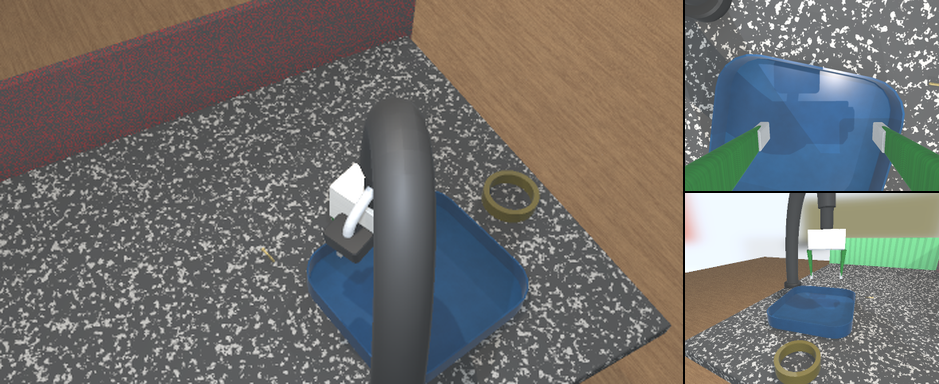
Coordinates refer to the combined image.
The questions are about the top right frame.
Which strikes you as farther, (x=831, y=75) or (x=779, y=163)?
(x=779, y=163)

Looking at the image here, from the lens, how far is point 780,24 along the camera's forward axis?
8.80 inches

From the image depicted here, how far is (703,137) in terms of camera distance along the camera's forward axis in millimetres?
257

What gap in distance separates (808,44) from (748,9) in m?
0.105

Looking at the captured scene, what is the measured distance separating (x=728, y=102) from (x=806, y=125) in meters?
0.132

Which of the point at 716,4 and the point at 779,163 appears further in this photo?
the point at 779,163

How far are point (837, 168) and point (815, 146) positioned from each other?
2.13 inches

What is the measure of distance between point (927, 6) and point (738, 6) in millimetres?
276

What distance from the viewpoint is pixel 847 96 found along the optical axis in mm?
231

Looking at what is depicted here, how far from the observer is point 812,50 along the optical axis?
0.227 metres

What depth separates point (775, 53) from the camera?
23.0 centimetres

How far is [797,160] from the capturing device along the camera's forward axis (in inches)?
9.86

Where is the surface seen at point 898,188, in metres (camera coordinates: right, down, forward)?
(0.146, 0.158, 0.252)

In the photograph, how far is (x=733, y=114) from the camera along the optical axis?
0.245 metres

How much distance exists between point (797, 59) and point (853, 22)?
98 mm

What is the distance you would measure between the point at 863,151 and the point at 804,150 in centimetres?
9.8

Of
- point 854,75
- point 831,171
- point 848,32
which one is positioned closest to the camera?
point 854,75

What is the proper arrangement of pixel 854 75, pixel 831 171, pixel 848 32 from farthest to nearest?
pixel 831 171 > pixel 848 32 > pixel 854 75

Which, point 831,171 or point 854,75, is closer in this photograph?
point 854,75

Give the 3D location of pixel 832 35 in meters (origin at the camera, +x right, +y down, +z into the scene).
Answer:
(0.032, -0.090, 0.222)

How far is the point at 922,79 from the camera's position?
224 millimetres

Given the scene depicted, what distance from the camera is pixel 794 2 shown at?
218 mm

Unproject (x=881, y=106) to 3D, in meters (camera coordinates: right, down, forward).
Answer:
(0.108, 0.017, 0.230)
